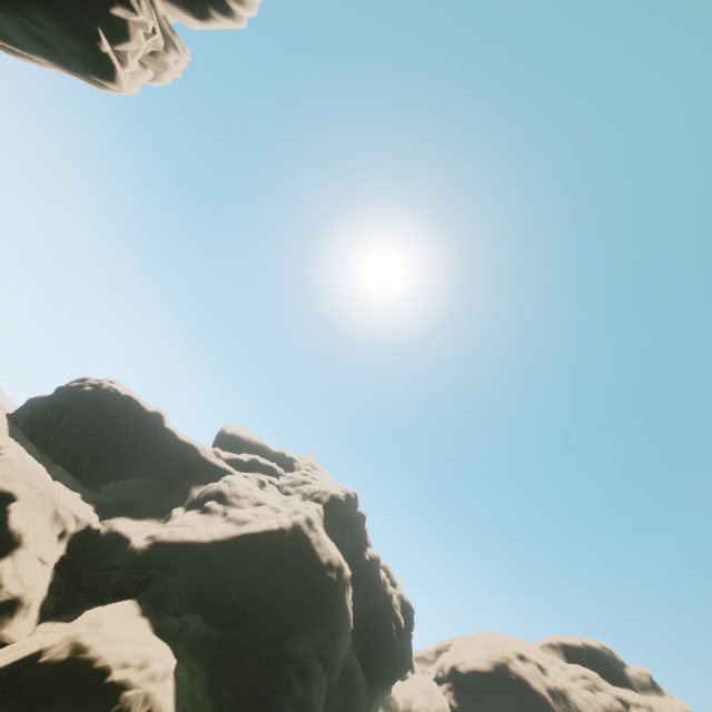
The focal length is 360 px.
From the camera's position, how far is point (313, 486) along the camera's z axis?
5369 cm

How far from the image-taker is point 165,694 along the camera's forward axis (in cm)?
2186

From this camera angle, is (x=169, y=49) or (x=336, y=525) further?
(x=336, y=525)

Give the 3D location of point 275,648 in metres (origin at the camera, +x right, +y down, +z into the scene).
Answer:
(-7.55, 27.33, 33.31)

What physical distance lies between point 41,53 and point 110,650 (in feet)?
116

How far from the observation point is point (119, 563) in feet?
99.7

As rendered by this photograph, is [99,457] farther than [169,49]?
Yes

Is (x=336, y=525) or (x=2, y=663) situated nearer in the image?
(x=2, y=663)

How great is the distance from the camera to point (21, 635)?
22.3 metres

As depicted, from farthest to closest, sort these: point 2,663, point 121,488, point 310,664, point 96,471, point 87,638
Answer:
point 96,471 > point 121,488 > point 310,664 > point 87,638 > point 2,663

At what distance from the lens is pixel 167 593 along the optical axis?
29156mm

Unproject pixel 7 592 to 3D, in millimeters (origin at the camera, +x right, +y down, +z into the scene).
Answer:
(-20757, 14070, 21188)

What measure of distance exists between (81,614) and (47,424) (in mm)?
30454

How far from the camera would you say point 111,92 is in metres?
22.8

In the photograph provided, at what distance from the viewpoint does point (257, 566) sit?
3559 cm

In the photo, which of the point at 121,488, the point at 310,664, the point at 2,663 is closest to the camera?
the point at 2,663

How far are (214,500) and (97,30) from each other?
40.4 m

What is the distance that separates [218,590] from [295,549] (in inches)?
322

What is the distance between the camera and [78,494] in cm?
3344

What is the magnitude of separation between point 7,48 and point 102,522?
35698 millimetres

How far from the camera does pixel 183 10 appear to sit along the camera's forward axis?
23.5 m

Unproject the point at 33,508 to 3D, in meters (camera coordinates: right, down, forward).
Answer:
(-22.26, 10.57, 24.61)

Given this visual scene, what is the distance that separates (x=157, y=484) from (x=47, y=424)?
17.5 metres
